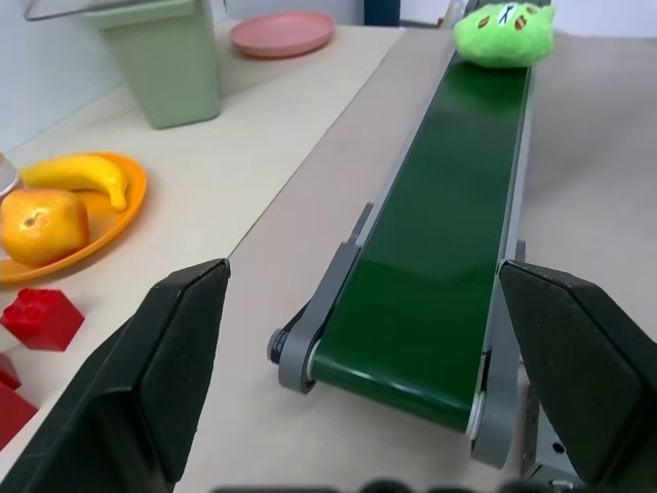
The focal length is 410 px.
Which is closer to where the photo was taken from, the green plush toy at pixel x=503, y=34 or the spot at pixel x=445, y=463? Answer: spot at pixel x=445, y=463
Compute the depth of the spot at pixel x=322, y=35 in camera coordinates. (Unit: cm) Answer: 68.8
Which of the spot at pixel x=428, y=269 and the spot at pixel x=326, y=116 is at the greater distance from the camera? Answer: spot at pixel x=326, y=116
